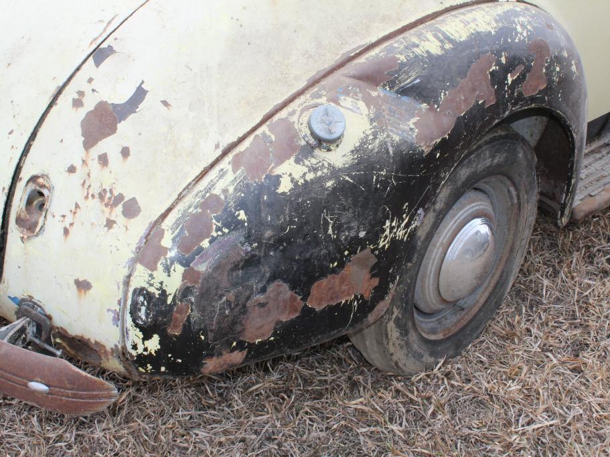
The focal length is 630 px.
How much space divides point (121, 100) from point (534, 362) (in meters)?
1.69

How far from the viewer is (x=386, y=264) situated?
1518 millimetres

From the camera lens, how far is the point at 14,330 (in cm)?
137

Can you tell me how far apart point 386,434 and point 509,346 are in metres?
0.63

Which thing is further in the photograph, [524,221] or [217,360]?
[524,221]

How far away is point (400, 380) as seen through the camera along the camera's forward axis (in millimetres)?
2125

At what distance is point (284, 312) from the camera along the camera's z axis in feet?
4.63

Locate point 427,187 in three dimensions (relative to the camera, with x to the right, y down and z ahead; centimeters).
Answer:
(29, -10, 151)

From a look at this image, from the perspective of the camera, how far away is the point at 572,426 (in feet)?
6.69

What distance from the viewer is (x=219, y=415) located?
6.60ft

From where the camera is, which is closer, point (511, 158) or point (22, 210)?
point (22, 210)

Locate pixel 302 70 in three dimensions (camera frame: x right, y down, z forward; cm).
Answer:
(0, -35, 140)

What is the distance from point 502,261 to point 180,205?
1323 millimetres

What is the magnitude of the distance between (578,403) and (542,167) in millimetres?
817

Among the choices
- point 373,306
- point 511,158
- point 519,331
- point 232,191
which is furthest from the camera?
point 519,331

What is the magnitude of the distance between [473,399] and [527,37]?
1.17 metres

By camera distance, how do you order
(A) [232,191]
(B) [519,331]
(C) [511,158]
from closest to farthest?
1. (A) [232,191]
2. (C) [511,158]
3. (B) [519,331]

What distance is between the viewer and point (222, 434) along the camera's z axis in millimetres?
1949

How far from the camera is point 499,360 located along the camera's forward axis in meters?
2.26

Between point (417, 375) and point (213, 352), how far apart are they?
943mm

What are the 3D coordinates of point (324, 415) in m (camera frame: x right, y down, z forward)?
(0.06, 0.60, 2.02)

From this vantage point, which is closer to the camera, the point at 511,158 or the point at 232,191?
the point at 232,191

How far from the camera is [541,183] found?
2.29m
